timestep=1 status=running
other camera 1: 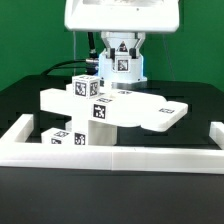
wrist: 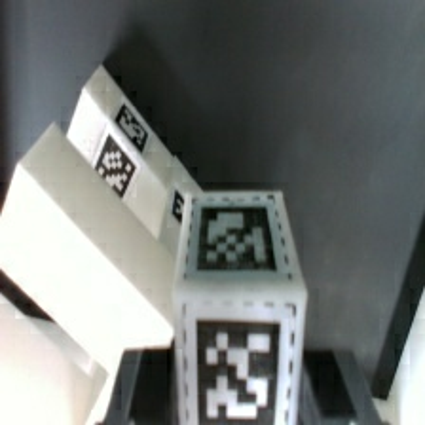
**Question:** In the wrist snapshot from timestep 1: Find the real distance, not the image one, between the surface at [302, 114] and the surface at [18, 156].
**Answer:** Approx. 20.7 centimetres.

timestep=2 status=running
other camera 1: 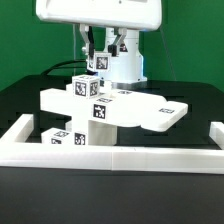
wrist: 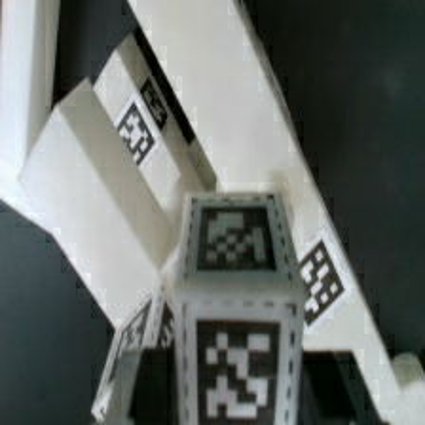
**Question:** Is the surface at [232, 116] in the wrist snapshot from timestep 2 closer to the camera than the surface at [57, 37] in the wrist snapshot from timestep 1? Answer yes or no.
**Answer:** Yes.

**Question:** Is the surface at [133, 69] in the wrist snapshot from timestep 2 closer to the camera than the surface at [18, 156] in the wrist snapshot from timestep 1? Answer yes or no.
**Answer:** Yes.

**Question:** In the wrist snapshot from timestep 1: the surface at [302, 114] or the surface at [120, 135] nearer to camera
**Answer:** The surface at [120, 135].

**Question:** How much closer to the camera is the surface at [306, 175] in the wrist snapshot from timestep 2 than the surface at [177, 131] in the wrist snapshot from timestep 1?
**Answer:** 9.3 centimetres.

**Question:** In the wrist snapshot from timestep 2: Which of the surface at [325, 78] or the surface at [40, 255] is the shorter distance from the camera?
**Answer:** The surface at [325, 78].

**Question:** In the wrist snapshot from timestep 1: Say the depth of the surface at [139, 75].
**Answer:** Approx. 20.6 centimetres.

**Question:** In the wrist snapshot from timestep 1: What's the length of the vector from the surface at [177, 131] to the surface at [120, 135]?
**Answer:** Approx. 4.5 centimetres.

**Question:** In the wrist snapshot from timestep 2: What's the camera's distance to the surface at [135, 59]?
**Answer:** Approx. 19.4 centimetres.

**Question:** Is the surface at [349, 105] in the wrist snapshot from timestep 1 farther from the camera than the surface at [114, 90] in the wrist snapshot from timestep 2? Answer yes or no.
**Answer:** Yes.

